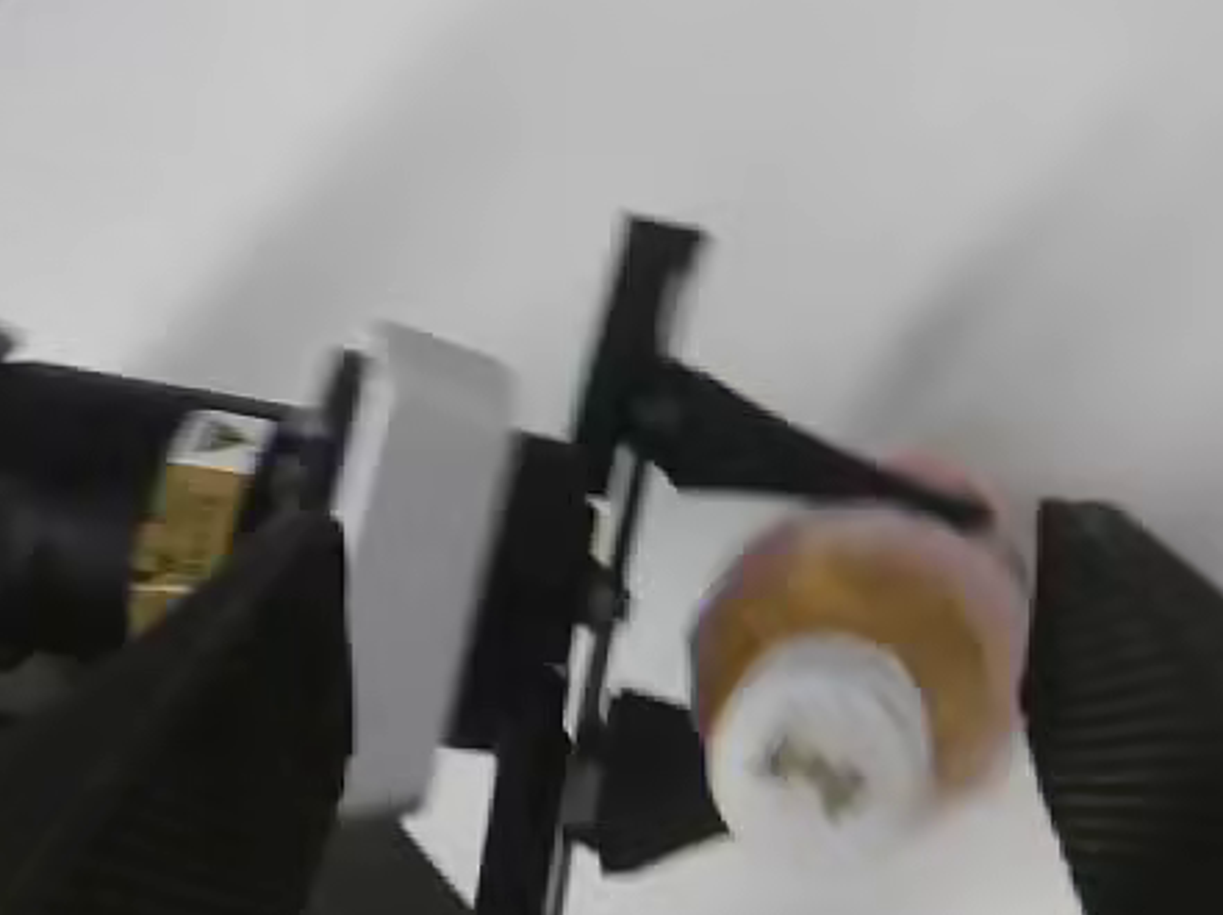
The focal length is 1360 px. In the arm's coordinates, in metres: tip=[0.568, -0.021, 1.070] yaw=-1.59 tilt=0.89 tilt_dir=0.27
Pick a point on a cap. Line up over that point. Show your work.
Cap: pixel (825, 755)
Where the gripper would land: (884, 725)
Gap right in the picture ~ -0.009 m
Gap up in the picture ~ -0.004 m
Picture right, in the arm's axes = (cos(yaw), sin(yaw)) = (cos(-1.59), sin(-1.59)) = (-0.019, -1.000)
Picture up, in the arm's axes = (-sin(yaw), cos(yaw)) = (1.000, -0.019)
Move = gap right * picture right + gap up * picture up = -0.009 * (-0.019, -1.000) + (-0.004) * (1.000, -0.019) = (-0.004, 0.009) m
Goal = tip + move = (0.568, -0.021) + (-0.004, 0.009) = (0.564, -0.012) m
Distance to move = sqrt((-0.004)**2 + 0.009**2) = 0.010 m
Lined up before moving (within 0.02 m)? 0.010 < 0.02, so yes
